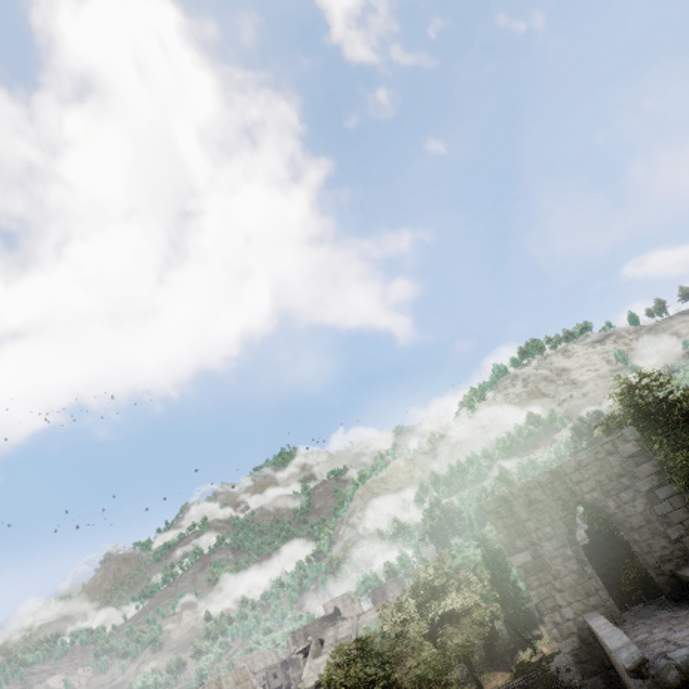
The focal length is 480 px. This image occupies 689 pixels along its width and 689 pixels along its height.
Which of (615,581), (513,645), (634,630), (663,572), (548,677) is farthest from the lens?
(513,645)

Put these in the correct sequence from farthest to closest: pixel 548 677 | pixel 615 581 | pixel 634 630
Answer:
pixel 548 677 > pixel 615 581 > pixel 634 630

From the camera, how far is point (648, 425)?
17984mm

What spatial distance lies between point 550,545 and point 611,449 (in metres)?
4.07

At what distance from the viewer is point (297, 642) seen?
2731 inches

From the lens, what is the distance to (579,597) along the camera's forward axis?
15.1m

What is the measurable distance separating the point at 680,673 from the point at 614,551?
1132cm

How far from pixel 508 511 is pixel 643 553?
14.2 feet

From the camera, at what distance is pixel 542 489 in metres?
16.8

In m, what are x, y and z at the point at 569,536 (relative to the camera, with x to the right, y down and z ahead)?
(7.82, 6.85, 15.87)

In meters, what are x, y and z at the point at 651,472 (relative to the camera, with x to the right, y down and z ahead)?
(10.51, 4.58, 15.90)

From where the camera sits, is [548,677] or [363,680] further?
[548,677]

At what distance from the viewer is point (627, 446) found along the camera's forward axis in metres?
16.5

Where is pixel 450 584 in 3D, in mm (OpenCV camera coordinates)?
(6314, 14533, 26864)

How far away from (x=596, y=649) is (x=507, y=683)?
17768mm

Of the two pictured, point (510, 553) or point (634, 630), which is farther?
point (510, 553)

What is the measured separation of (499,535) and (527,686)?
15132mm

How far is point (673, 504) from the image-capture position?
1533 centimetres

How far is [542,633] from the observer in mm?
34851

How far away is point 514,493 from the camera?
17031mm

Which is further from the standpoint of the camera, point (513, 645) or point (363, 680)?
point (513, 645)

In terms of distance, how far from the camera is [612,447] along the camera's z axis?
16.6m

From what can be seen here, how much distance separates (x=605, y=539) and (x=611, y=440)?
6.49 m
